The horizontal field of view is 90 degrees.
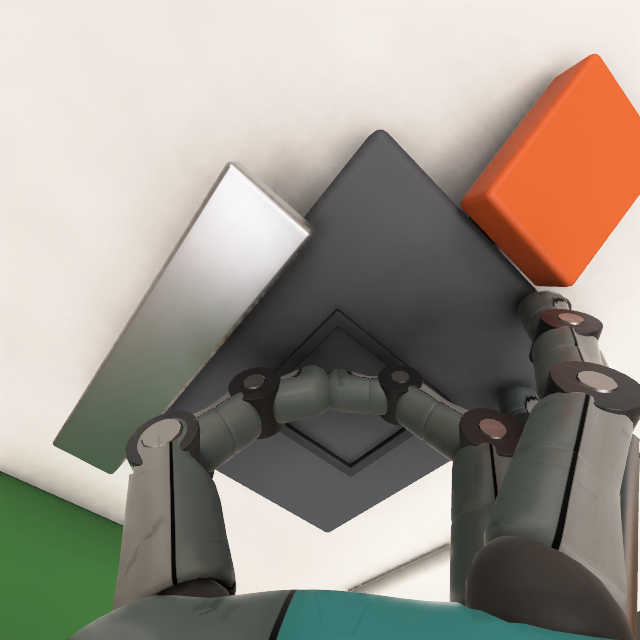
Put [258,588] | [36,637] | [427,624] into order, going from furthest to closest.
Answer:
[258,588]
[36,637]
[427,624]

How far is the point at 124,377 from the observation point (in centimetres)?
12.0

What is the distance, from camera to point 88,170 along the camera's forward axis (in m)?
0.12

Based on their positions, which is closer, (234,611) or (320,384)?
(234,611)

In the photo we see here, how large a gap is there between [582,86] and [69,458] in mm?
295

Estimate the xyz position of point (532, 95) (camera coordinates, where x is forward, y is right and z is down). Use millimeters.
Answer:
(99, 66, -70)

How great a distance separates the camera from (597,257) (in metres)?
0.12

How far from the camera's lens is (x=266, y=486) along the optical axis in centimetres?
16.3

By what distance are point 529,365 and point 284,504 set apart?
0.14 metres

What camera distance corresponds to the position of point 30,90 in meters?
0.11

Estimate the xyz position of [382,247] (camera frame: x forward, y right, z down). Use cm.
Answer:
(10.2, 2.0, -2.3)

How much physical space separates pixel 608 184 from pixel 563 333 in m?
0.05

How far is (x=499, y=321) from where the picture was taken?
11.1 cm

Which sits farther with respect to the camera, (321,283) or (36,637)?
(36,637)

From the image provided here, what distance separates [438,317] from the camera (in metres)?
0.11

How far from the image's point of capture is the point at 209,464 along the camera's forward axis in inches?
3.32

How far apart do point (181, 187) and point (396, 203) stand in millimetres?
80

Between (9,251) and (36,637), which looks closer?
(9,251)

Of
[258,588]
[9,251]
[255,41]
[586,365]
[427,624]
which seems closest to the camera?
[427,624]

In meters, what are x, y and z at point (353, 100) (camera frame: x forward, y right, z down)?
(0.103, 0.011, -0.071)

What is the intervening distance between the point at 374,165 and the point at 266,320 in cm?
6.3

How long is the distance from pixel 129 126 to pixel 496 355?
155mm

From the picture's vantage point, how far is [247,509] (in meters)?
0.21
